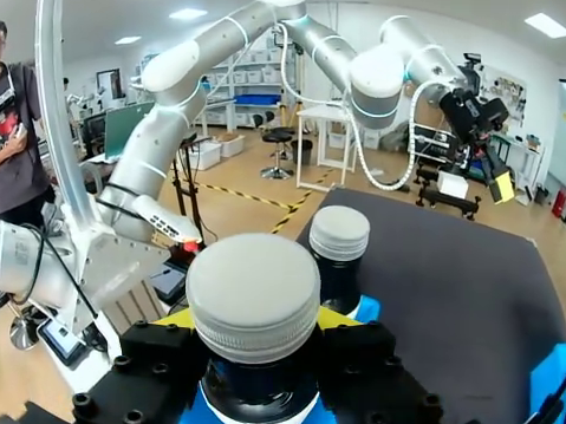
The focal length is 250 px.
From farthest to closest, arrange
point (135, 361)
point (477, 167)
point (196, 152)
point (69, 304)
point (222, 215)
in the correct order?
point (477, 167), point (196, 152), point (222, 215), point (69, 304), point (135, 361)

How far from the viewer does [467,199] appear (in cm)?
242.0

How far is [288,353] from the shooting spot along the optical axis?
0.070 m

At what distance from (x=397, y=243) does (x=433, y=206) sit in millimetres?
2217

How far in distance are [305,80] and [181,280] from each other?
13.100ft

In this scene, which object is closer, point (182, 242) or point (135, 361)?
point (135, 361)

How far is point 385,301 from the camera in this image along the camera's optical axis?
349 millimetres

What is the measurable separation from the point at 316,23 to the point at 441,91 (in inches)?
16.07

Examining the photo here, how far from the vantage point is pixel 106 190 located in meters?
0.418

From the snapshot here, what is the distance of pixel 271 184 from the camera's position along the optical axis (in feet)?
8.142

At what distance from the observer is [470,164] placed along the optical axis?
289.9cm

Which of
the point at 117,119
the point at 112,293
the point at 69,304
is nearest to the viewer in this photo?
the point at 69,304

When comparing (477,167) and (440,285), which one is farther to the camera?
(477,167)

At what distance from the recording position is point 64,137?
9.96 inches

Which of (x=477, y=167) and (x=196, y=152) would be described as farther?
(x=477, y=167)

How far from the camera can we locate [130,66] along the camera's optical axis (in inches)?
187.36

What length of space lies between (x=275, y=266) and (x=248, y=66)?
4750mm

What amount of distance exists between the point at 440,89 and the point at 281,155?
9.392 feet

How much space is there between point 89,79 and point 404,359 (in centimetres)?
685.7

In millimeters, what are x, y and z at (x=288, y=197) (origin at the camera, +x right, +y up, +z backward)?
(54, 129, -2267)

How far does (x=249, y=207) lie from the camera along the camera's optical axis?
6.931 ft

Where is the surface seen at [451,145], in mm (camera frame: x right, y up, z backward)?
(1729, 676, -2061)

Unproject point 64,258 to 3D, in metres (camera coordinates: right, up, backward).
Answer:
(-0.369, -0.077, -0.298)
